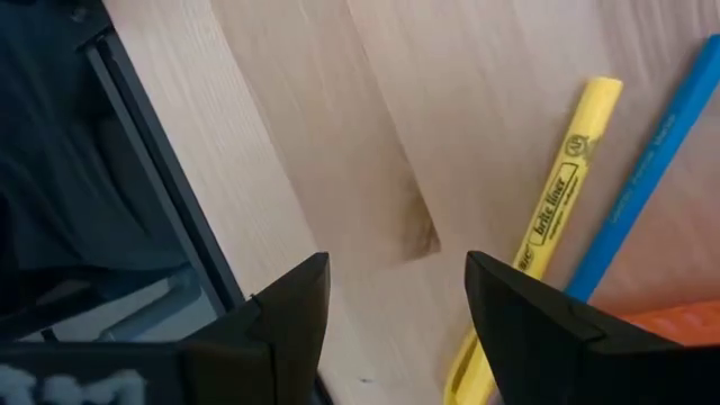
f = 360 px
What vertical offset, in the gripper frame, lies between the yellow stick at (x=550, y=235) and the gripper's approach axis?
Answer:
0.5 centimeters up
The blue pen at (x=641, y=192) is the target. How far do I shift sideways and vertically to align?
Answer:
7.5 centimeters right, 2.0 centimeters up
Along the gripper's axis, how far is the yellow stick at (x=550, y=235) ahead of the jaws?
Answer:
0.9 centimeters
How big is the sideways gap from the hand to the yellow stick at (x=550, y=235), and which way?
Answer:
5.0 centimeters right
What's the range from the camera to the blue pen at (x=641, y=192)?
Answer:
11.0 centimeters
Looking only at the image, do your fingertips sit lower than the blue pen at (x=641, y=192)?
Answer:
yes
